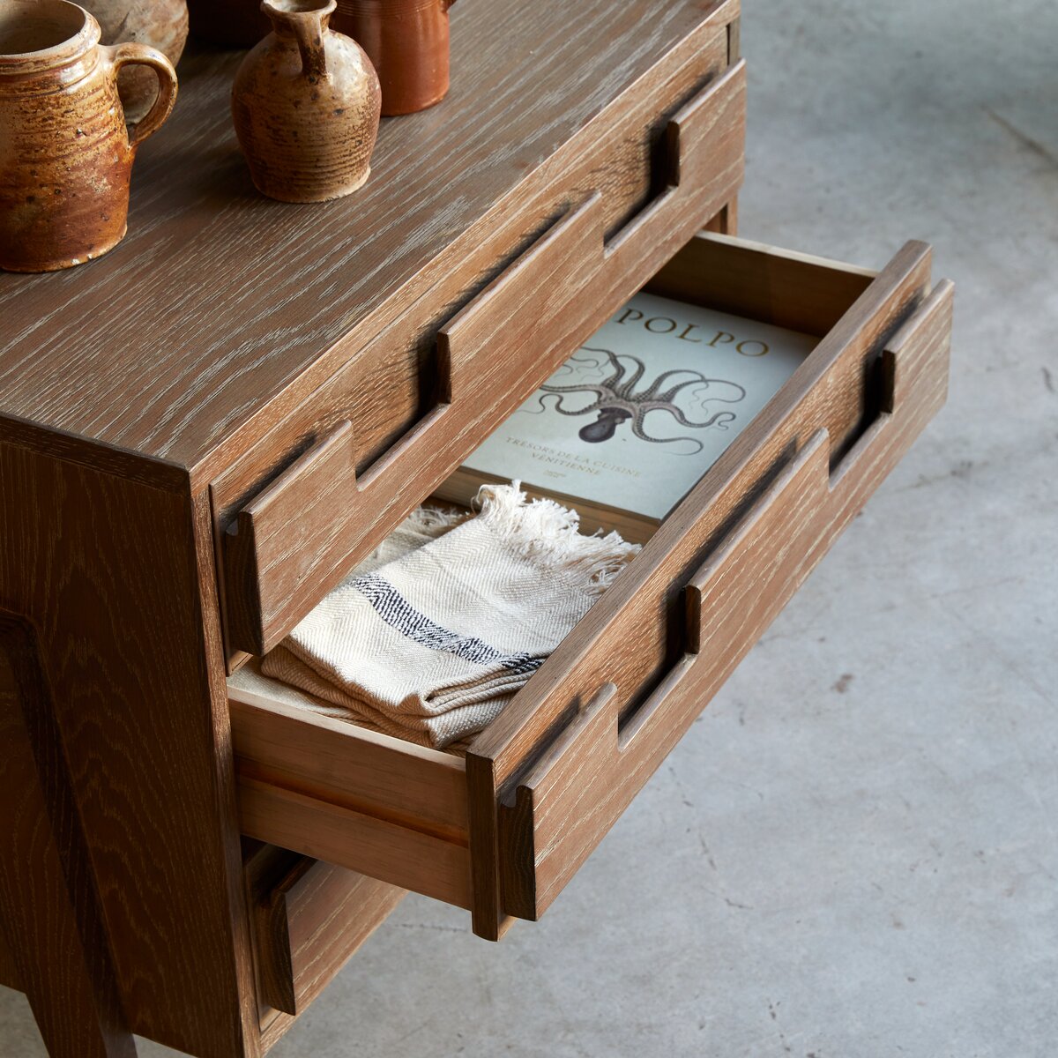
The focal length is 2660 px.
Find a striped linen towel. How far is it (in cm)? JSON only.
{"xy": [451, 619], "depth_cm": 151.3}
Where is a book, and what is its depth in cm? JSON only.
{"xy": [637, 413], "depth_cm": 174.9}
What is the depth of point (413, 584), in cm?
153.7
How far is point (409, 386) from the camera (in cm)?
143.2
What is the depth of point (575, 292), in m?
1.559
